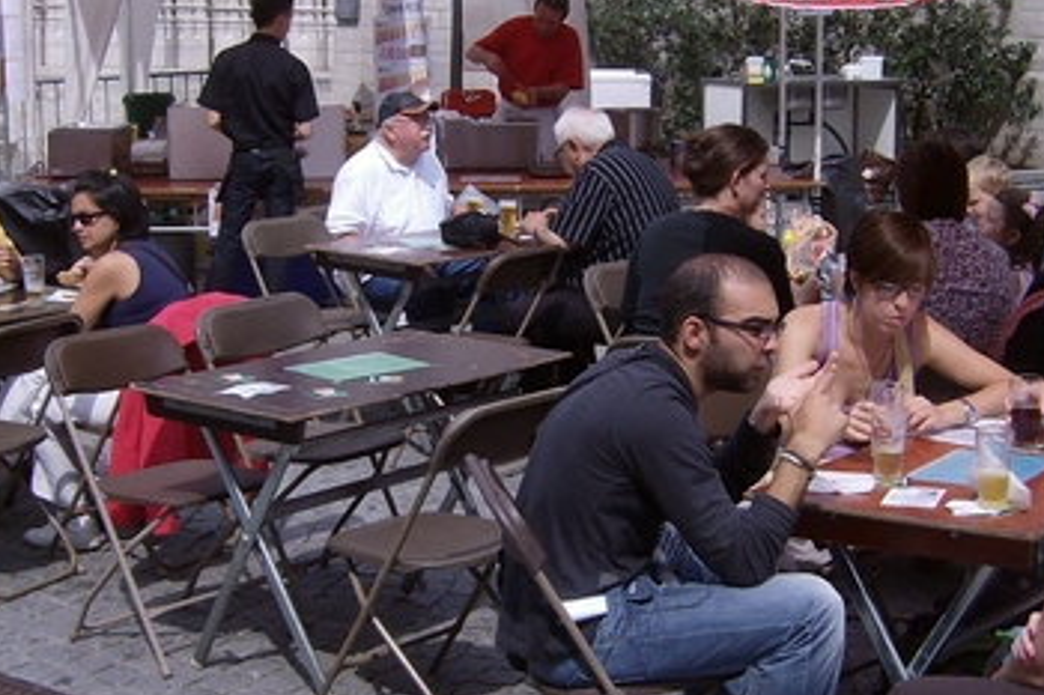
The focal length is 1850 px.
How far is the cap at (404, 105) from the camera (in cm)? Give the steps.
Edge pixels: (376, 117), (431, 104)
Real size ≈ 23.8 cm
Apparent size = √((431 − 376)² + (117 − 104)²) = 57 px
Depth = focal length × real size / apparent size = 1850 × 23.8 / 57 = 772.5 cm
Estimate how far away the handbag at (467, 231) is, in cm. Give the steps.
Edge pixels: (439, 231), (499, 231)
Real size ≈ 24.5 cm
Apparent size = 499 − 439 = 60 px
Depth = focal length × real size / apparent size = 1850 × 24.5 / 60 = 755.4 cm
